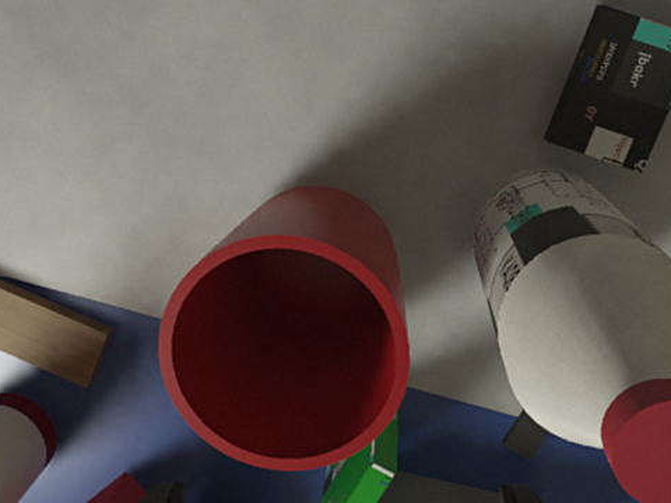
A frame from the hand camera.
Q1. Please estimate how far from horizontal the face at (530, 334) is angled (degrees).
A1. 64

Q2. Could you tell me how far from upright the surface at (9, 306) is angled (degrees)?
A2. 90

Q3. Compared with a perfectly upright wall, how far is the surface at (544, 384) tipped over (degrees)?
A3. 26

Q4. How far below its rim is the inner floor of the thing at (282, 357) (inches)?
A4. 5

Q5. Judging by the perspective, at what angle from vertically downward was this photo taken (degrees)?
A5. 16

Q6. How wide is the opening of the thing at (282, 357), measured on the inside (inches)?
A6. 3

